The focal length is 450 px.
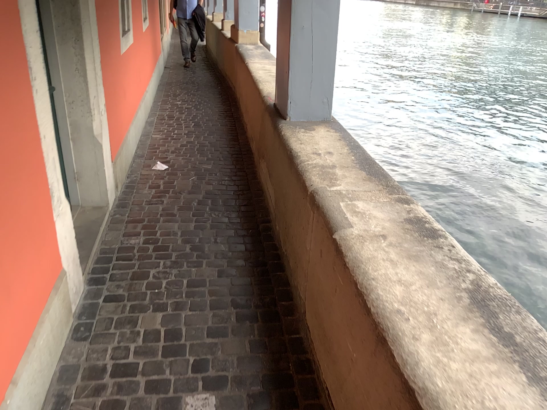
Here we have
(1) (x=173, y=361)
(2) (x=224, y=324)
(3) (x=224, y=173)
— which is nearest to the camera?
(1) (x=173, y=361)

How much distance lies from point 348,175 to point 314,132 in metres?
0.63

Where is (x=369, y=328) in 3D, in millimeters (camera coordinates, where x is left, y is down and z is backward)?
(-272, 334, -1229)

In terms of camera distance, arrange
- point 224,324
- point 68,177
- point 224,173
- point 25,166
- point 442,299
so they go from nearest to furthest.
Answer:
point 442,299 → point 25,166 → point 224,324 → point 68,177 → point 224,173

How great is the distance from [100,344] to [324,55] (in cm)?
201

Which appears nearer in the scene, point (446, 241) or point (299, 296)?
point (446, 241)

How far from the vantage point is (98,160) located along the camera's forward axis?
2879 mm

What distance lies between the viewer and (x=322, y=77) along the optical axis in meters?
2.82

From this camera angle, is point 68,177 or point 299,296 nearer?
point 299,296

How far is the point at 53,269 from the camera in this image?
177 cm

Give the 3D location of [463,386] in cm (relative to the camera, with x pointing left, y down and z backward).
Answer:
(-42, 39, -98)

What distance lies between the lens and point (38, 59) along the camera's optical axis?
157cm

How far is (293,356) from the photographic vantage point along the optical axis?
188cm

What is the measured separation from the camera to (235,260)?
99.9 inches

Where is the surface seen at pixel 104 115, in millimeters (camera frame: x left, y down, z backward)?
(1013, -555, -2805)

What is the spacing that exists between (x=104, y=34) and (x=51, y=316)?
1904mm

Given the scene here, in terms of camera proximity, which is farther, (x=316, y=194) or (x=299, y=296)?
(x=299, y=296)

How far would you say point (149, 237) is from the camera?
272 cm

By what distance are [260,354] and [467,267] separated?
0.90 metres

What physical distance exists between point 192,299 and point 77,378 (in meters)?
0.63

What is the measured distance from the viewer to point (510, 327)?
1.17 m

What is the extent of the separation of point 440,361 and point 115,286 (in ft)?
5.51

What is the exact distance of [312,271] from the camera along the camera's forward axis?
193cm
